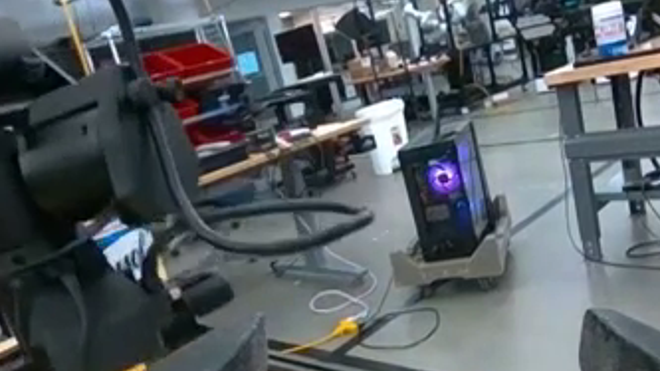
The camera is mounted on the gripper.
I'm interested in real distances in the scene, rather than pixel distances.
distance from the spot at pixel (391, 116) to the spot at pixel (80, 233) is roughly 340 cm
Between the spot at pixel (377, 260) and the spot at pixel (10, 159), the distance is 291 cm.
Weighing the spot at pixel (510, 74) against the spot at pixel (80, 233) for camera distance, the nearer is the spot at pixel (80, 233).
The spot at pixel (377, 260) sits 319 cm from the camera.
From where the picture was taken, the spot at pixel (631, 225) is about 278 cm away.
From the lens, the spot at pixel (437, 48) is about 487 cm away.
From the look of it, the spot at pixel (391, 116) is 369 cm from the camera.
